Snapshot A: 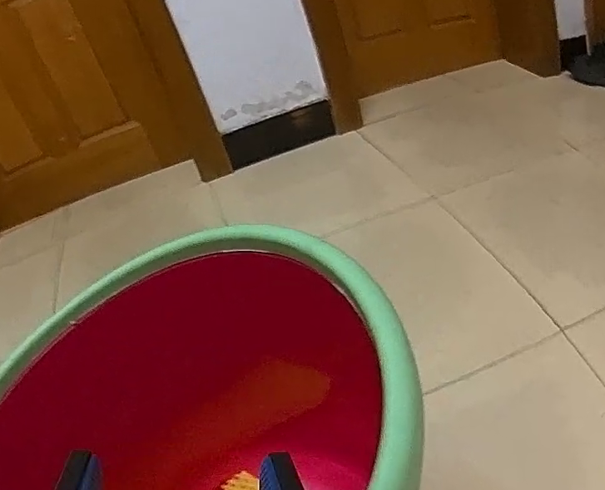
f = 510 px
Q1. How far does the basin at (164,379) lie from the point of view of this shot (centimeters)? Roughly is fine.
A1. 34

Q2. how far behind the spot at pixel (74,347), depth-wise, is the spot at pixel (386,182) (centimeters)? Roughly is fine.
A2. 104

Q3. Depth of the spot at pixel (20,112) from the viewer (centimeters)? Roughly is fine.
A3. 148

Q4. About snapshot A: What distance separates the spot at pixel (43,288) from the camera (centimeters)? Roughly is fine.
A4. 131

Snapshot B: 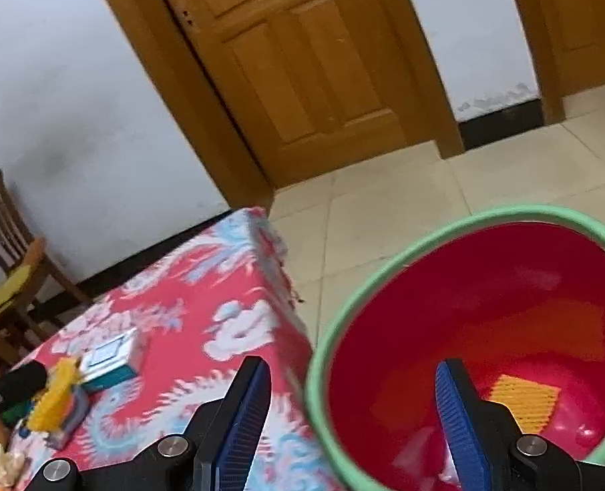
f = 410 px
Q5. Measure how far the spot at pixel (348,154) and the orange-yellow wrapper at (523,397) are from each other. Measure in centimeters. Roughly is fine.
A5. 152

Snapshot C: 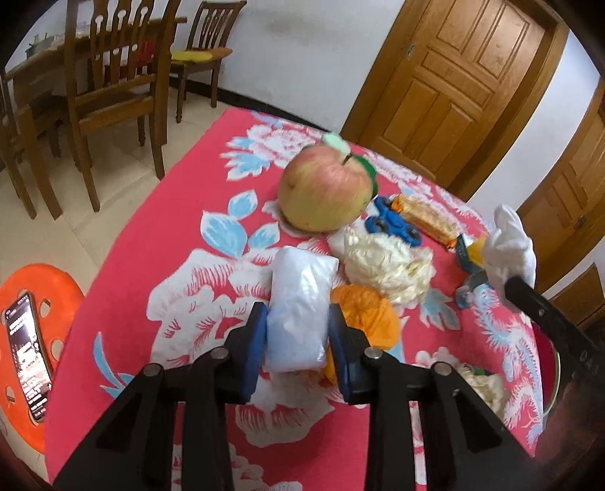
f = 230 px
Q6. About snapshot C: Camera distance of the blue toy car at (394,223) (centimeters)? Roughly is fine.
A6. 23

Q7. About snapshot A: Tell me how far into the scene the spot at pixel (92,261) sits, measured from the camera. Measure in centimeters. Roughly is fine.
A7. 135

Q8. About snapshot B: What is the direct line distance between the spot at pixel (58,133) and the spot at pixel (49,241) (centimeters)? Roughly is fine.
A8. 66

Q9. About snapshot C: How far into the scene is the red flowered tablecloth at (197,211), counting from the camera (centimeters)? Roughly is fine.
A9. 17

